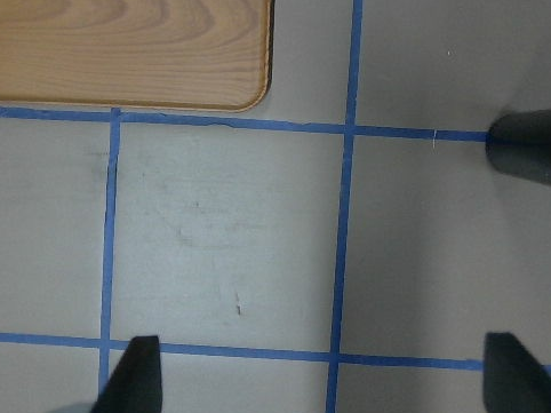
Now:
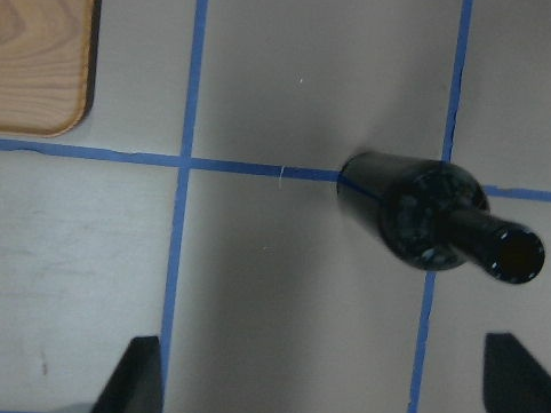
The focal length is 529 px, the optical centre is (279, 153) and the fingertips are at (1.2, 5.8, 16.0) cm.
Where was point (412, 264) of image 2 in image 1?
out of view
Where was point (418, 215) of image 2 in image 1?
out of view
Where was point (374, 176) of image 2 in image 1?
[530, 127]
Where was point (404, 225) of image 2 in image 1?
out of view
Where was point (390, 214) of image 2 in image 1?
out of view
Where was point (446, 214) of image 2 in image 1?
out of view
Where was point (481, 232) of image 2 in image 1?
out of view
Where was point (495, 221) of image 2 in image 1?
out of view
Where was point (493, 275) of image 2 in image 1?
out of view
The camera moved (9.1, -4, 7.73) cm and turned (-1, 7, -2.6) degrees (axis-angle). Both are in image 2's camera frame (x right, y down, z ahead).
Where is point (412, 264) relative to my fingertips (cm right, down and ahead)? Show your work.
In image 1: out of view, so can't triangulate
Depth by eye ≈ 33.3 cm
Right of the camera = (x - centre x) * depth / focal length = (412 - 279) * 33.3 / 529 = 8.4 cm
Down from the camera = (y - centre y) * depth / focal length = (264 - 153) * 33.3 / 529 = 7.0 cm
From the fingertips = (right, down, depth) - fingertips = (8.4, 7.0, 33.3) - (1.2, 5.8, 16.0) = (7.2, 1.2, 17.3) cm
Is that point where the fingertips would close? no
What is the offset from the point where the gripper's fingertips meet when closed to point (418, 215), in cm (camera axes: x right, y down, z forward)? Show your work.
In image 1: out of view, so can't triangulate
Depth by eye ≈ 32.0 cm
Right of the camera = (x - centre x) * depth / focal length = (418 - 279) * 32.0 / 529 = 8.4 cm
Down from the camera = (y - centre y) * depth / focal length = (215 - 153) * 32.0 / 529 = 3.8 cm
From the fingertips = (right, down, depth) - fingertips = (8.4, 3.8, 32.0) - (1.2, 5.8, 16.0) = (7.2, -2.0, 16.0) cm
Is that point where the fingertips would close? no
